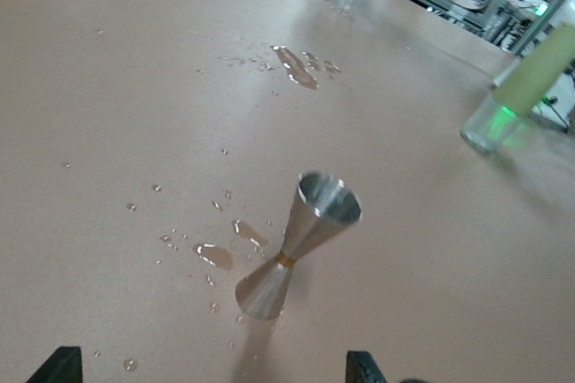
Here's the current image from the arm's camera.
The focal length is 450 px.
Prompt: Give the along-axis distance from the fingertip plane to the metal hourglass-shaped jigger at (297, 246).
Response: Depth-wise, along the approach, the metal hourglass-shaped jigger at (297, 246) lies in front of the fingers by 15.5 centimeters.

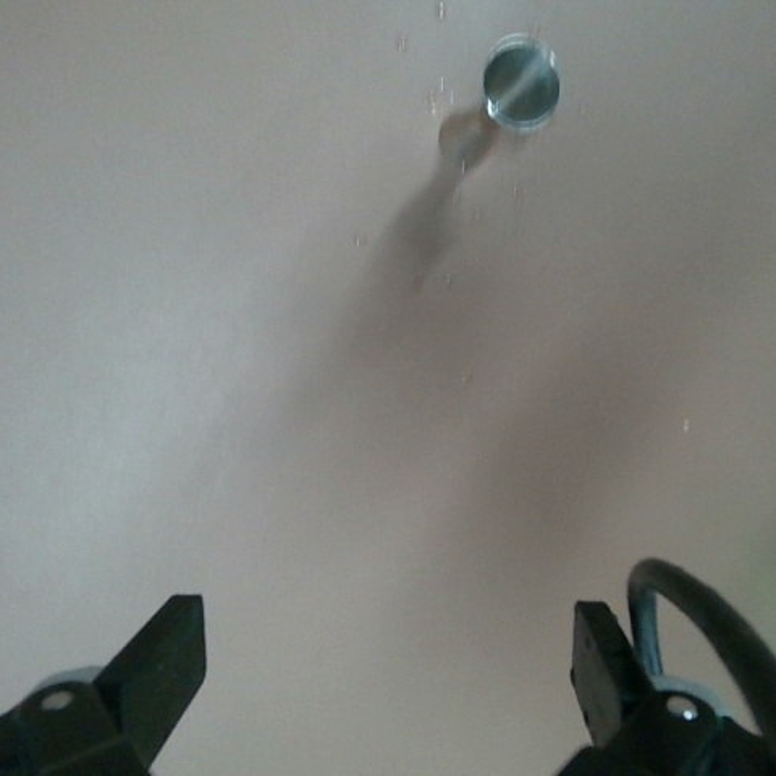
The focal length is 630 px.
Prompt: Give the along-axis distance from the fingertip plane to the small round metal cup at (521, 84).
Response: Depth-wise, along the approach, the small round metal cup at (521, 84) lies in front of the fingers by 22.0 centimeters.

